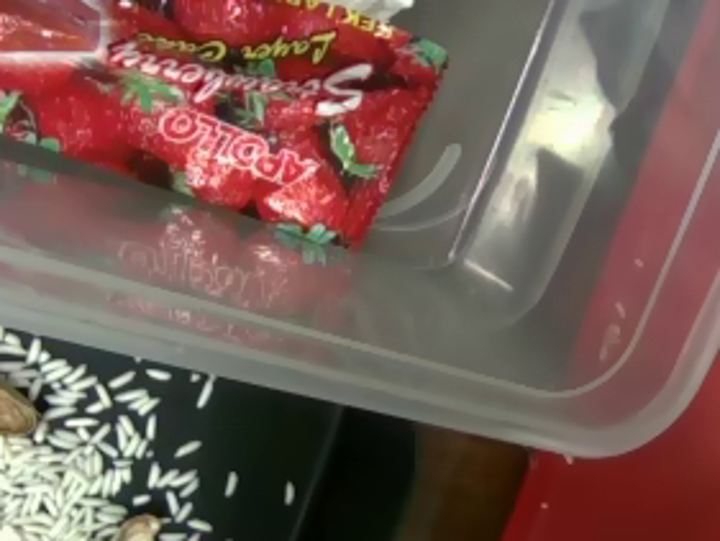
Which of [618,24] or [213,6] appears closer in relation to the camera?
[213,6]

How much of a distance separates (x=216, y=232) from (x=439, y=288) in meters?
0.058

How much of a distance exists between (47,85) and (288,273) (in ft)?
0.200

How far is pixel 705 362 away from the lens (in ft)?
0.422

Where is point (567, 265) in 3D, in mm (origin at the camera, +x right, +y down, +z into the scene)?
(57, -1, 224)

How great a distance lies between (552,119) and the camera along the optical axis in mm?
219

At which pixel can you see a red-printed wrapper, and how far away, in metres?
[80,75], 0.187 metres

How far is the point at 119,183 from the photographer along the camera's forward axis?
199mm

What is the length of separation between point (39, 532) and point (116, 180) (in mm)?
88

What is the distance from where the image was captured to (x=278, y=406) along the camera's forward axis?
0.223m

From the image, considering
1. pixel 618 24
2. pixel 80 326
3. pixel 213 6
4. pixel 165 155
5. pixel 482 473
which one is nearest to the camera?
pixel 80 326

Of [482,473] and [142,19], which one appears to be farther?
[482,473]

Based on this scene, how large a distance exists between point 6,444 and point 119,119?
8.1cm

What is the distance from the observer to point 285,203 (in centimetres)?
20.2

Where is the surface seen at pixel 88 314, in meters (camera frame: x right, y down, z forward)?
(-0.033, 0.006, 0.111)

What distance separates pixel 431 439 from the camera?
0.775ft

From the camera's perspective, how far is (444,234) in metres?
0.221

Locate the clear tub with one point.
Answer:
(670, 344)

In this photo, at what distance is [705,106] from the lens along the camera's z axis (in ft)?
0.688
